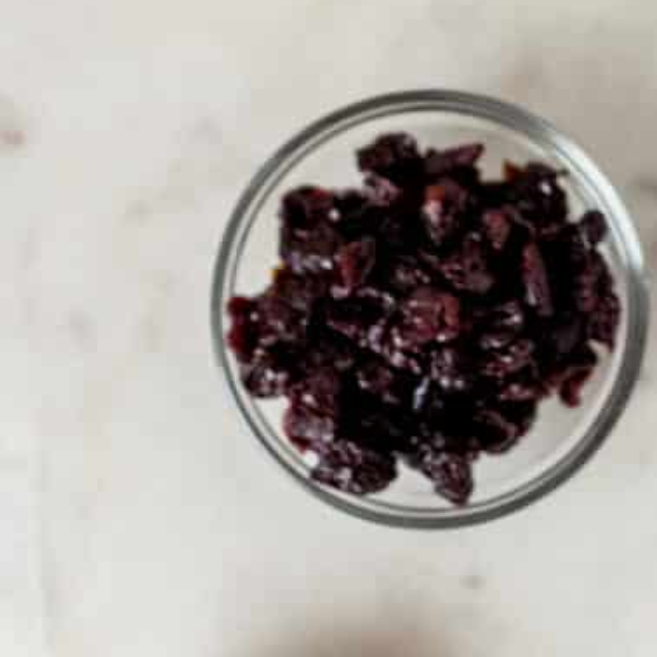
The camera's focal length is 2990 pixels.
[INFO] Distance (the bowl rim at (548, 150), the glass bowl at (339, 169)): 5.3 centimeters
[INFO] the glass bowl at (339, 169) camera distance: 73.7 centimeters
[INFO] lens-to-surface at (306, 235) distance: 69.6 centimeters
[INFO] distance camera to the bowl rim at (548, 150): 73.1 centimeters
